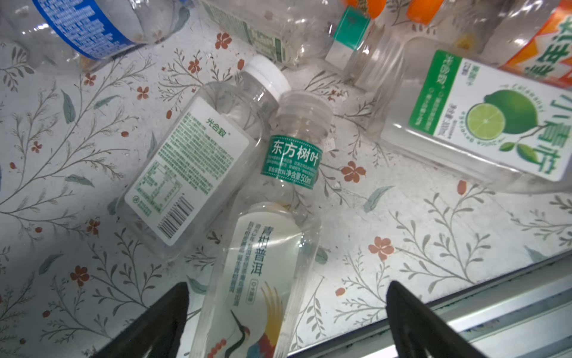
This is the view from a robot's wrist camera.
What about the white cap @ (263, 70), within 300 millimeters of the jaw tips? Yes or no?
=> yes
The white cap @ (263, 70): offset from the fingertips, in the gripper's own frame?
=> left 15 millimeters / up 89 millimeters / forward 103 millimeters
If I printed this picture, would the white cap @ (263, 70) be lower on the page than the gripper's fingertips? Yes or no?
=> no
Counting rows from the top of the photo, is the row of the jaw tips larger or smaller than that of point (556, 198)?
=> larger
